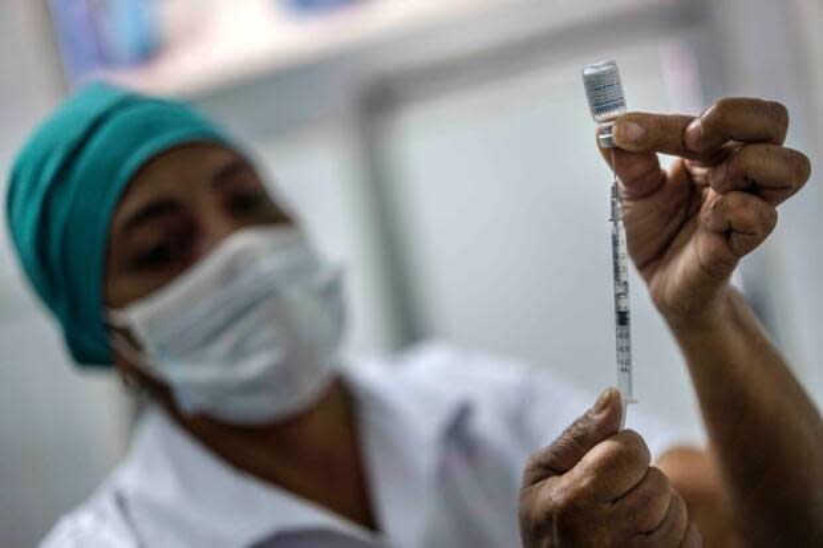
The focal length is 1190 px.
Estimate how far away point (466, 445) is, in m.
0.838
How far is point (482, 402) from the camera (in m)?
0.868
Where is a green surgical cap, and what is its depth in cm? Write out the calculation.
Location: (86, 198)
Edge pixels: (71, 352), (121, 89)
Apparent size = √((121 − 71)² + (352 − 89)²) = 268 px
Real size ≈ 17.1 cm
Distance = focal length × real size / apparent size = 1190 × 17.1 / 268 = 75.9 cm
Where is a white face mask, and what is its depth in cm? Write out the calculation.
Location: (242, 328)
Edge pixels: (141, 362), (340, 296)
Apparent size = √((340 − 141)² + (362 − 296)²) = 210 px
Real size ≈ 13.9 cm
Distance = focal length × real size / apparent size = 1190 × 13.9 / 210 = 78.8 cm
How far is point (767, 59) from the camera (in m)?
1.051
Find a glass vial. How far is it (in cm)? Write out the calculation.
Location: (604, 97)
Edge pixels: (600, 61), (609, 147)
Apparent size = √((609 − 600)² + (147 − 61)²) = 86 px
Real size ≈ 3.4 cm
Distance = focal length × real size / apparent size = 1190 × 3.4 / 86 = 47.0 cm
